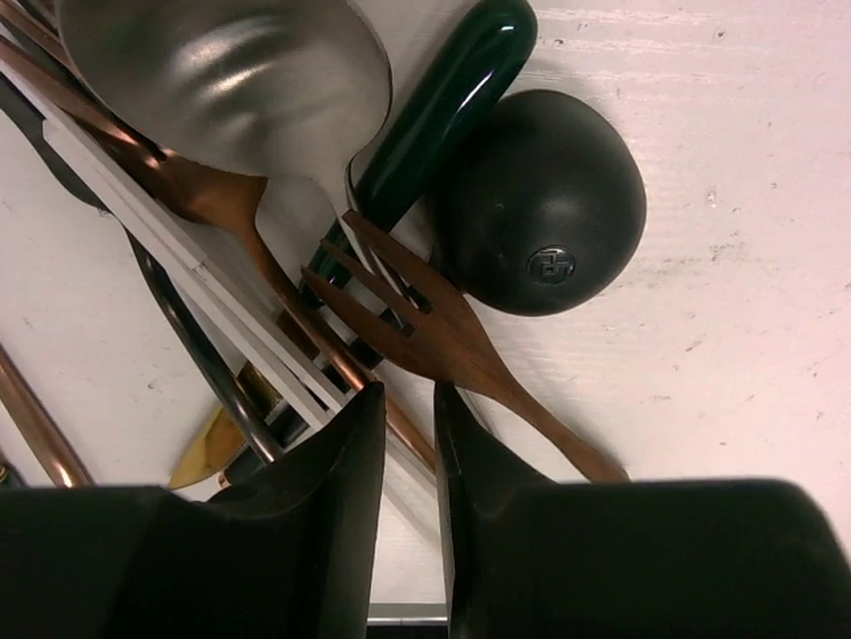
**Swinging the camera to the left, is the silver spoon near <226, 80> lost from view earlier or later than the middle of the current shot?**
later

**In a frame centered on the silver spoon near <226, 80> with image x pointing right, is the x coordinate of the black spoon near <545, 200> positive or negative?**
positive

